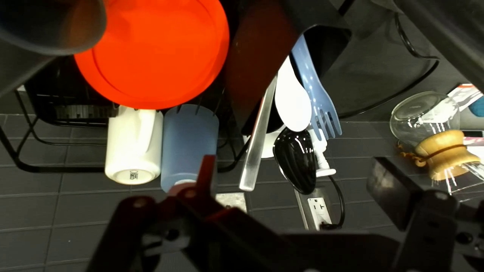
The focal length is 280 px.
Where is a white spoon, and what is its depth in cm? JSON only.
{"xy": [291, 97], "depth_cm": 26.4}
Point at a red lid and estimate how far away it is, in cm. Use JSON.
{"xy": [152, 64], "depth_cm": 30.0}
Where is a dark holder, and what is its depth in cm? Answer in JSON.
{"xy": [276, 20], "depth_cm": 23.1}
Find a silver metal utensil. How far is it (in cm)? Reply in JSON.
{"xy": [258, 137], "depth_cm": 25.7}
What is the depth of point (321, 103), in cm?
27.2
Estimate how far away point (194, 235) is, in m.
0.114
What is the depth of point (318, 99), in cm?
27.0
